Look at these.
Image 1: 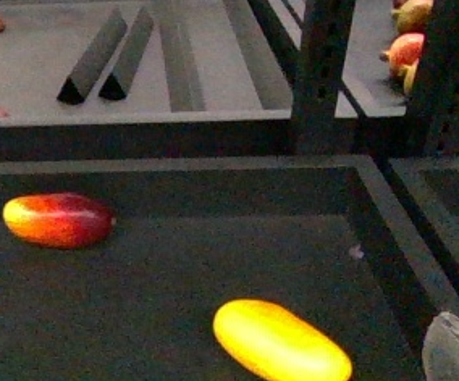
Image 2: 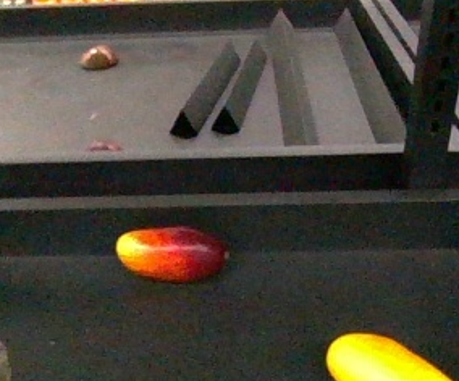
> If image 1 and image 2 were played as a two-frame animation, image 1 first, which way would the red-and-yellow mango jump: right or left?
right
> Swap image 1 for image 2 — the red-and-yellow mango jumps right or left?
right
